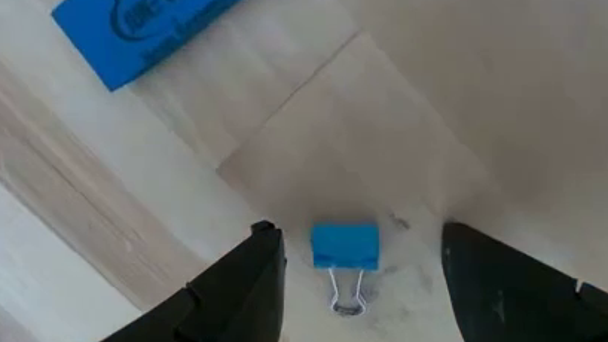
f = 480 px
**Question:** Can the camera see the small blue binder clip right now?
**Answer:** yes

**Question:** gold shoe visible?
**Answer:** no

